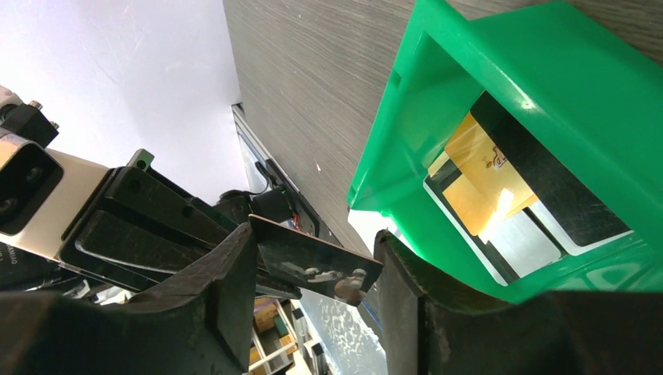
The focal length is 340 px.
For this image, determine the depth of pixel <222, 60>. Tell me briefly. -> 27.8 inches, roughly.
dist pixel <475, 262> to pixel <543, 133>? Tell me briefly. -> Around 6.2 inches, point to point.
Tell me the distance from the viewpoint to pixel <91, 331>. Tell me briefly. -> 1.2 inches, roughly.
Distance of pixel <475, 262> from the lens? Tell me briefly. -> 9.1 inches from the camera.
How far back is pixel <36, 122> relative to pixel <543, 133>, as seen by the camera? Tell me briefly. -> Just about 3.0 inches.
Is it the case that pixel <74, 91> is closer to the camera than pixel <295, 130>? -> no
